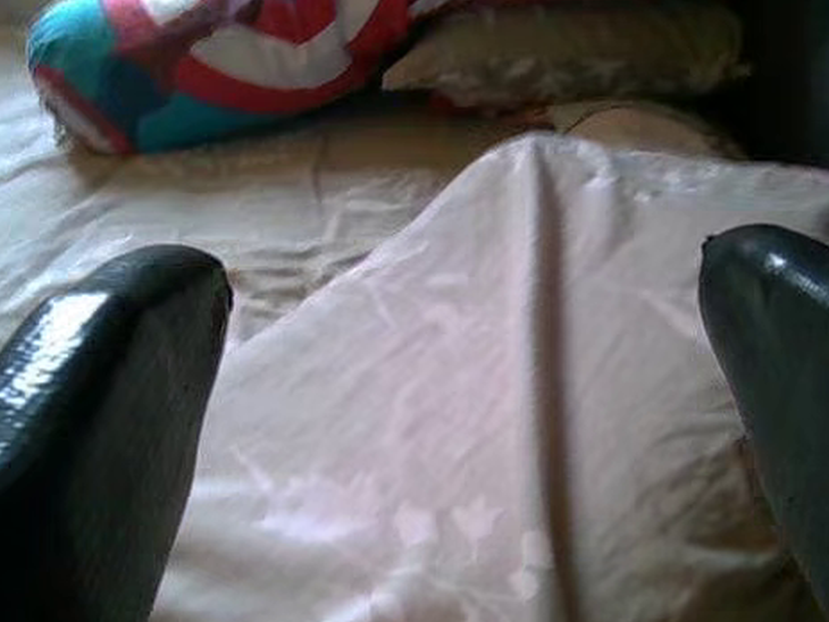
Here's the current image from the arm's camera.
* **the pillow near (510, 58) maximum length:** 39.8 centimetres.
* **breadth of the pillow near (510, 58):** 10.3 centimetres.
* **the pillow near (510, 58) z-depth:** 81.7 centimetres.
